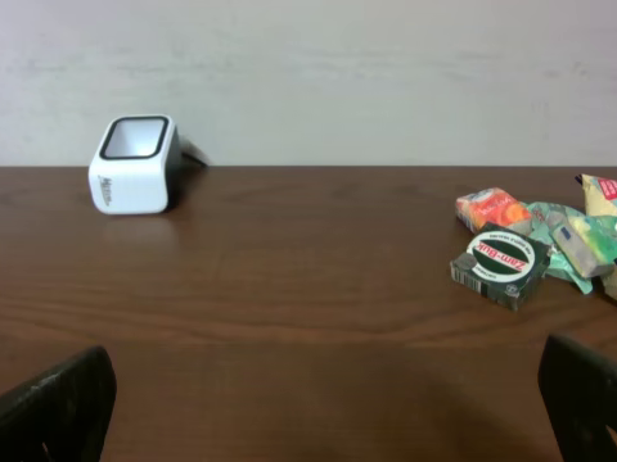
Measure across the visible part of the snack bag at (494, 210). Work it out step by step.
Real size ≈ 7.2 cm
Edge pixels: (456, 209), (527, 211)
Size in the image = √((527 − 456)² + (211 − 209)²) = 71 px
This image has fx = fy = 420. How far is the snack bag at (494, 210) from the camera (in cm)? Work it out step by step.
Distance from the camera = focal length × real size / size in the image = 420 × 7.2 / 71 = 42.6 cm
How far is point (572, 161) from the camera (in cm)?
61.2
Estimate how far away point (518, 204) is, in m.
0.427
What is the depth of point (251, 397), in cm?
28.2
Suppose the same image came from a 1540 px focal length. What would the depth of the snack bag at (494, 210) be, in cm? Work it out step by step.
Distance from the camera = focal length × real size / size in the image = 1540 × 7.2 / 71 = 156.2 cm
